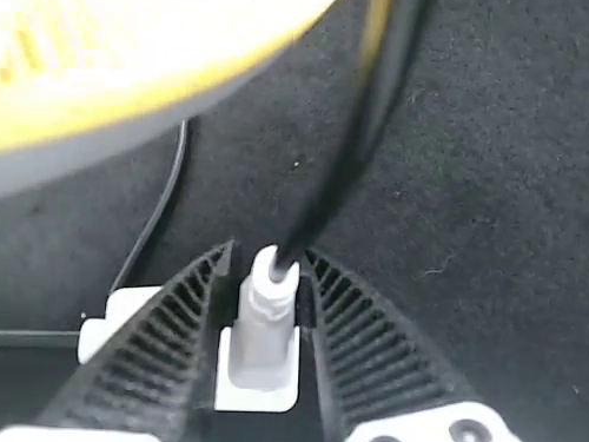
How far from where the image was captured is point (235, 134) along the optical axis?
16.4cm

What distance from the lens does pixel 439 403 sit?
7.8 centimetres

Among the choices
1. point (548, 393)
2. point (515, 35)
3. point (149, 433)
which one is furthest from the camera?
point (515, 35)

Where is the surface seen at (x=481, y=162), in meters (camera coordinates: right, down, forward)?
(0.057, -0.018, 0.160)

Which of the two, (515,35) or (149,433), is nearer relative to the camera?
(149,433)

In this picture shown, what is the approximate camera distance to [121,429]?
0.08 m

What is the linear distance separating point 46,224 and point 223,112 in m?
0.06

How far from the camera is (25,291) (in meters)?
0.15

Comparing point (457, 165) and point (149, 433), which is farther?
point (457, 165)

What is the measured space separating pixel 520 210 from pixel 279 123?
77mm

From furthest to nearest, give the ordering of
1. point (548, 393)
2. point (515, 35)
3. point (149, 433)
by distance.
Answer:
point (515, 35) > point (548, 393) > point (149, 433)

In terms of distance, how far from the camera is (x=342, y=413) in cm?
7.9

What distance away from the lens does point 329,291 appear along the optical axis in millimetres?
110

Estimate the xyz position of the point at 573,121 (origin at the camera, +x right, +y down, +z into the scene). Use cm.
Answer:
(8.6, -3.0, 16.3)

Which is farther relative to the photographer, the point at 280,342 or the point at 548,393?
the point at 548,393

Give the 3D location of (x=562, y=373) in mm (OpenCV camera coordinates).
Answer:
(73, 41, 147)

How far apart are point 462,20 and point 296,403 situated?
129 mm

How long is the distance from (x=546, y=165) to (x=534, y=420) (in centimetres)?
7.2

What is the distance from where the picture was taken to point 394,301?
0.499 ft

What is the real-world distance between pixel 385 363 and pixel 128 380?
1.62 inches

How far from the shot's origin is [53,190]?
16.2cm

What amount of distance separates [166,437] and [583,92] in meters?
0.16

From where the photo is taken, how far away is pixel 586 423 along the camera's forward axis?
144 millimetres
